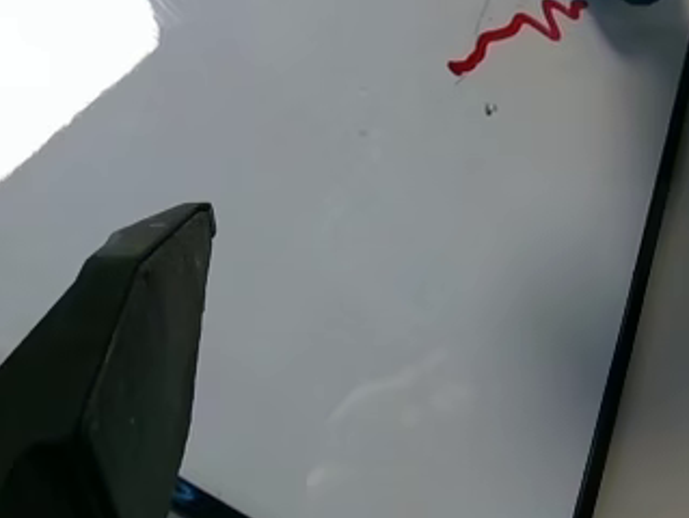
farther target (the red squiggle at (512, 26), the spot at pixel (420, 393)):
The red squiggle at (512, 26)
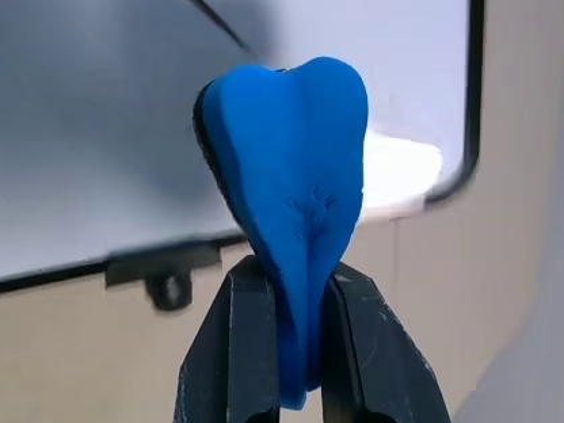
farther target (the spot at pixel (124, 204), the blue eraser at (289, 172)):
The spot at pixel (124, 204)
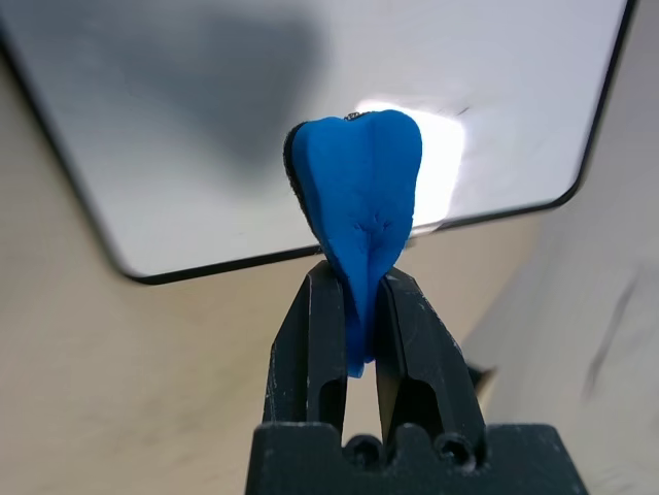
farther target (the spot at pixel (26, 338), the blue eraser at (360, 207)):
The spot at pixel (26, 338)
